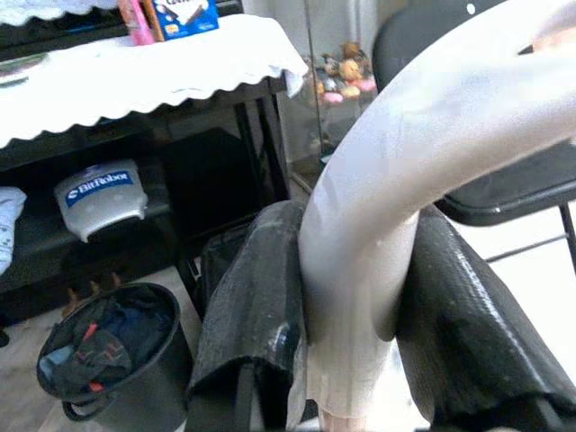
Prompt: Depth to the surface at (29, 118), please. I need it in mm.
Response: The camera is 672 mm from the surface at (29, 118).

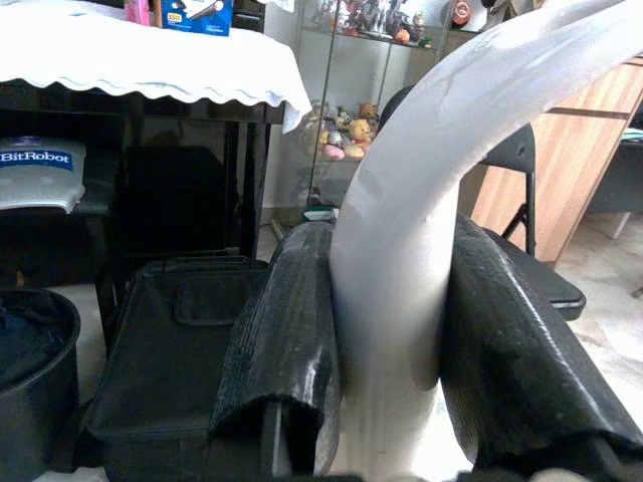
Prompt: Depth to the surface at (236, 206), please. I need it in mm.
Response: The camera is 1181 mm from the surface at (236, 206).

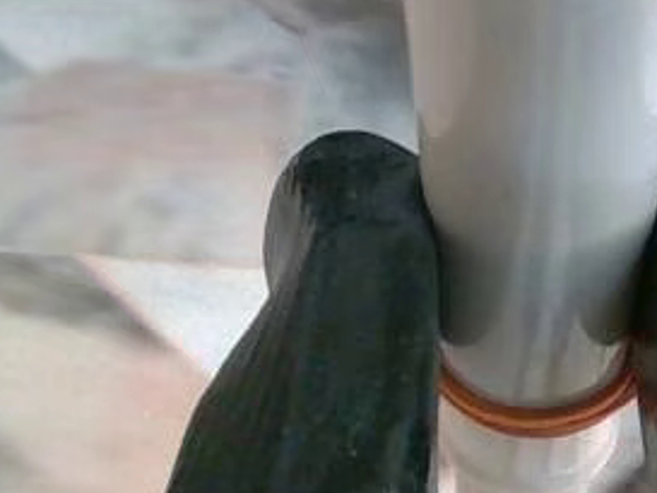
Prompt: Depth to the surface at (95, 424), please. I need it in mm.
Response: The camera is 907 mm from the surface at (95, 424).

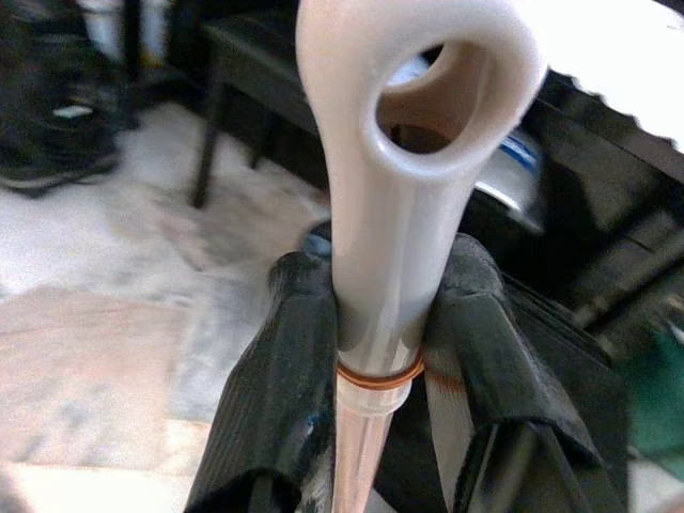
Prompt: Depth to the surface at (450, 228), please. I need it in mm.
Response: The camera is 70 mm from the surface at (450, 228).

